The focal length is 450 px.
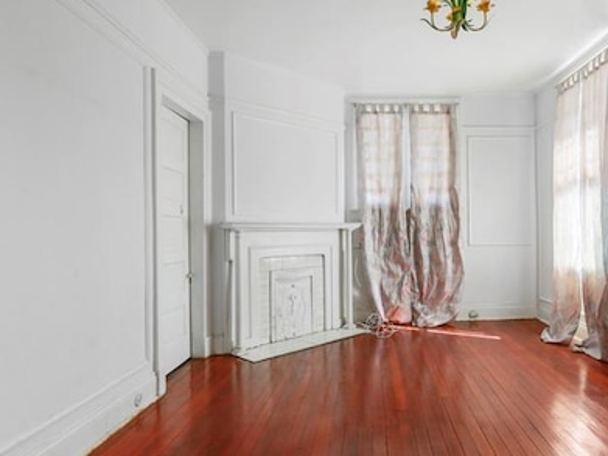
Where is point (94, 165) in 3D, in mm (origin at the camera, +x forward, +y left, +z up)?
(2675, 1105, 337)

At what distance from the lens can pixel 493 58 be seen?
4224 mm

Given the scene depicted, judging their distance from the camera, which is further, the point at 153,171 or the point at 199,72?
the point at 199,72

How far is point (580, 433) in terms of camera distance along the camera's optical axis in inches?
92.6

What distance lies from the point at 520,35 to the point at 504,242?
2.63 m

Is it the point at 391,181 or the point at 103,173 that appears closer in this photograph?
the point at 103,173

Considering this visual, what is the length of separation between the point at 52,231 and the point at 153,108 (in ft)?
4.22

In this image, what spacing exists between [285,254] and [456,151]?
249cm

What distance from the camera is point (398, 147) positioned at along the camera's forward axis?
5.45m

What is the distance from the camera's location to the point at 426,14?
3480mm

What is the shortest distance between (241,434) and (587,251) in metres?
3.35

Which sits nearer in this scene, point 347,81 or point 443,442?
point 443,442

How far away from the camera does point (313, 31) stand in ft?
12.8

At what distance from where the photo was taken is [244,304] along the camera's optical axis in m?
4.49

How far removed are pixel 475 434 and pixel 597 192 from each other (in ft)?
8.54

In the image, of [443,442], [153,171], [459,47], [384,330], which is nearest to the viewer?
[443,442]

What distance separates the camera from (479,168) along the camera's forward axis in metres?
5.44

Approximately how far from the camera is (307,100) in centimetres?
510

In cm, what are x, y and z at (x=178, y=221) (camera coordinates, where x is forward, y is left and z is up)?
(415, 105, 5)

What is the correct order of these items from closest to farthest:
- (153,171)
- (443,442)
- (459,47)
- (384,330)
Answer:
(443,442), (153,171), (459,47), (384,330)

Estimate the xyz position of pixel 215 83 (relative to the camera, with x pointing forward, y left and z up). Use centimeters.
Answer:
(453, 81, 139)

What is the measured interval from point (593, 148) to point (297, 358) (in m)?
3.36

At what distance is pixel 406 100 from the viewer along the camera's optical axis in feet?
18.1
